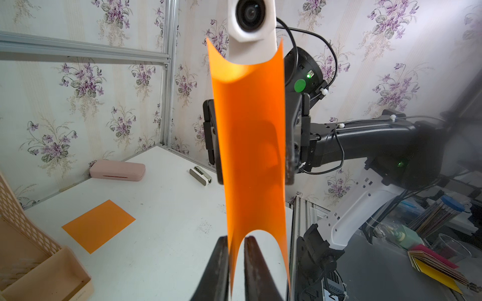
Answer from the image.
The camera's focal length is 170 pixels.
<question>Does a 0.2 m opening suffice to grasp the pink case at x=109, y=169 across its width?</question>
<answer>yes</answer>
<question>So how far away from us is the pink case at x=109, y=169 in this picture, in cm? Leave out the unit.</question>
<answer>60.2</answer>
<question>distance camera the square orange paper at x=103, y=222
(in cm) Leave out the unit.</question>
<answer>47.3</answer>
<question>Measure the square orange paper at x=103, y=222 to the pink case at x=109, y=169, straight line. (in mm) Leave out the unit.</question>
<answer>195</answer>
